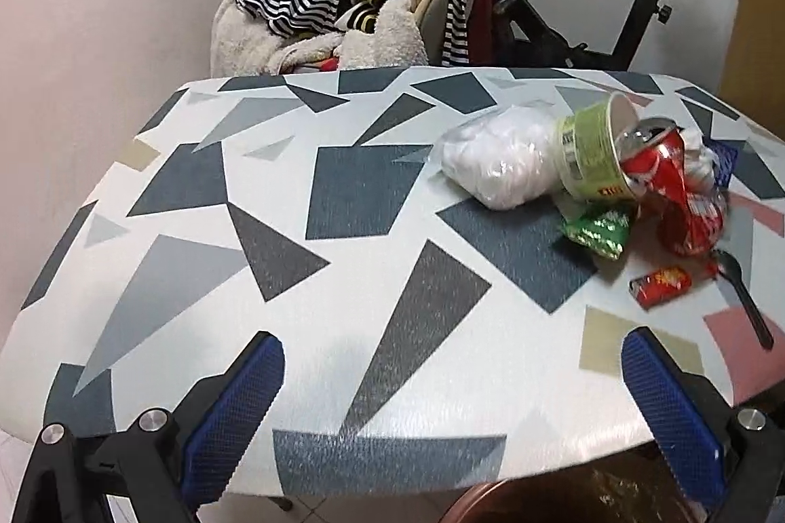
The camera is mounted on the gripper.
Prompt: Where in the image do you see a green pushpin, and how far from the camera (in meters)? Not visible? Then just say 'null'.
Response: null

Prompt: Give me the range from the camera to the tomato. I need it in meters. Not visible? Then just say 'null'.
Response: null

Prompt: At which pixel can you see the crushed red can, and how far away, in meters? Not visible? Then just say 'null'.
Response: column 670, row 182, 0.243 m

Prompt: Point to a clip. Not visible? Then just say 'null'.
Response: null

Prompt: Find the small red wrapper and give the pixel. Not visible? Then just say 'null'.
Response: column 660, row 284

